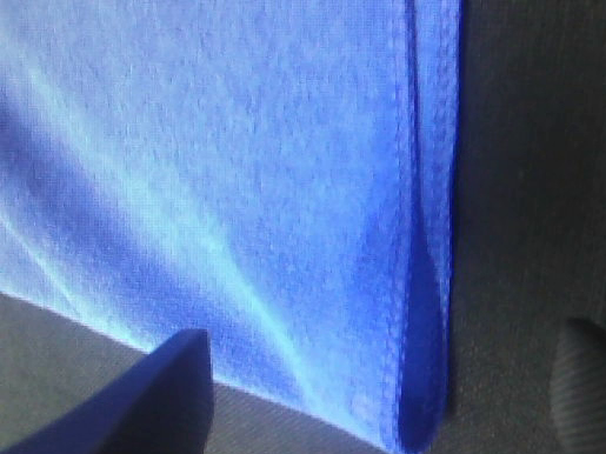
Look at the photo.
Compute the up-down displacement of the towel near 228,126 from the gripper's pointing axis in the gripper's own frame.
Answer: Up by 3.6 cm.
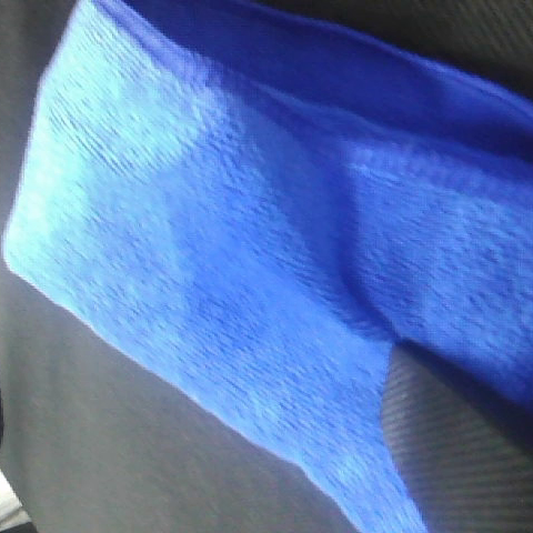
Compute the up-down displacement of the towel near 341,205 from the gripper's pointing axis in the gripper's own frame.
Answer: Up by 3.5 cm.
